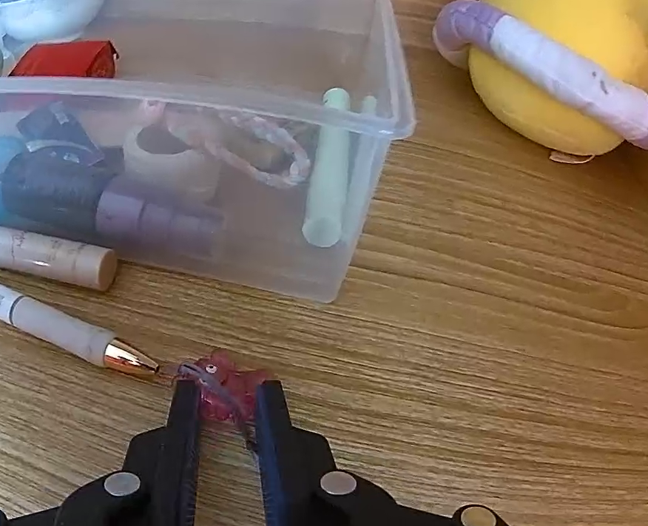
<question>How far is the bin at pixel (x=112, y=89) from me, looking through this camera in inches?</question>
<answer>4.0</answer>
<question>Please report the distance between the lens and the desk at pixel (x=490, y=385). Report lengths in inches.</question>
<answer>5.7</answer>
<question>How far would I have to move to get from the desk at pixel (x=490, y=385) to the white pen at pixel (x=24, y=311) in a straight line in inches?</question>
<answer>6.2</answer>
<question>Roughly how far is the bin at pixel (x=112, y=89) from the small pink trinket at pixel (x=223, y=385) in the actual scene in inches?</question>
<answer>3.5</answer>
<question>Which is nearer to the camera, would you say: the surface at (x=318, y=448) or the cream tube at pixel (x=24, y=248)?</question>
<answer>surface at (x=318, y=448)</answer>
<question>How far apart, point to point, are the surface at (x=318, y=448) and the cream tube at pixel (x=24, y=248) in inches?</question>
<answer>4.8</answer>
